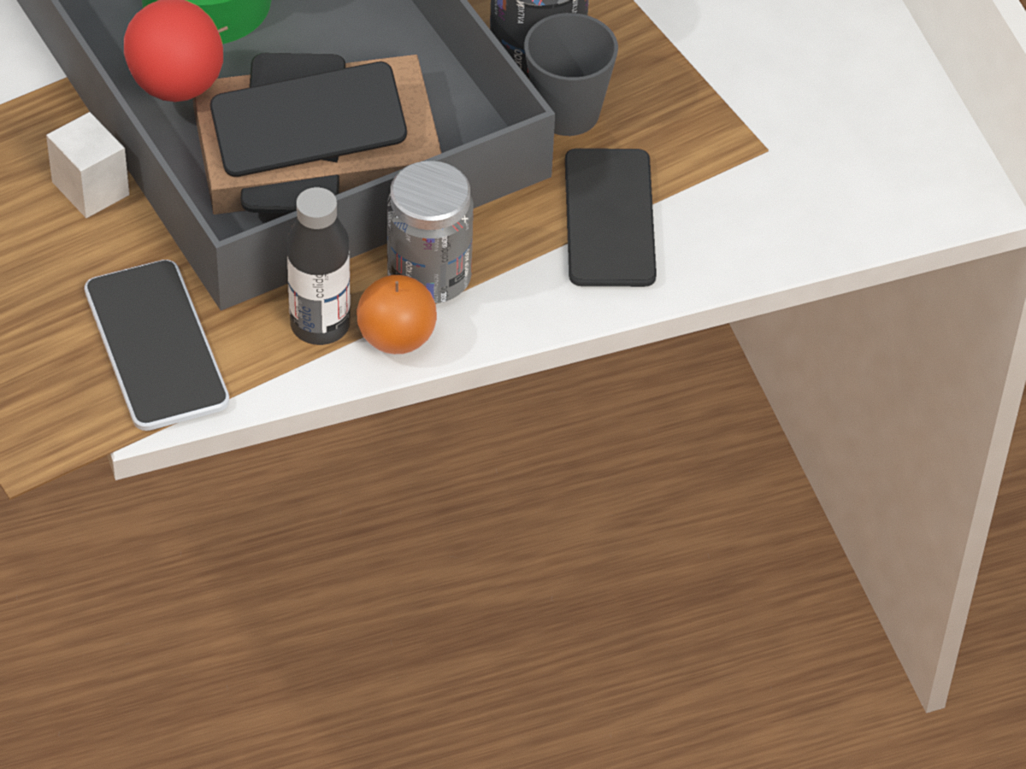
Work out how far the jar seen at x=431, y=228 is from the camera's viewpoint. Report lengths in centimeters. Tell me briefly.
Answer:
About 244cm from the camera.
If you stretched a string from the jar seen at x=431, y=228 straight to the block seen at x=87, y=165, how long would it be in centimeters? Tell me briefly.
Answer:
roughly 29cm
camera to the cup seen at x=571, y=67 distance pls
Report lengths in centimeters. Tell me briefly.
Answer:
Maybe 264cm.
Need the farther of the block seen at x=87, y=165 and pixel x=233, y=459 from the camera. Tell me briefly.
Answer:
Pixel x=233, y=459, I'd say.
